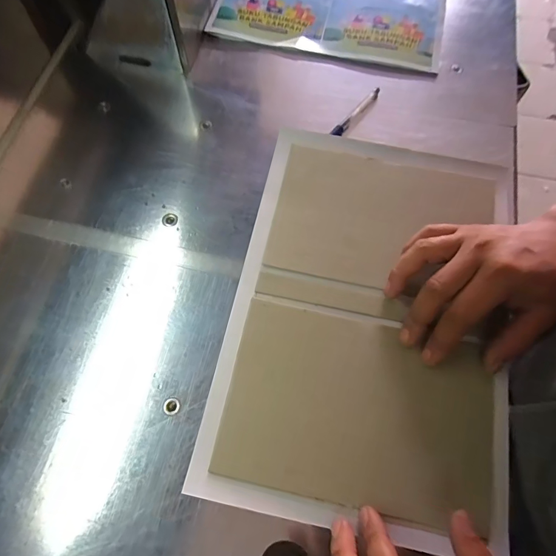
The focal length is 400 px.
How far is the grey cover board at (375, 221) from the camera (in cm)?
38.8
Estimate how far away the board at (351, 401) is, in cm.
32.0
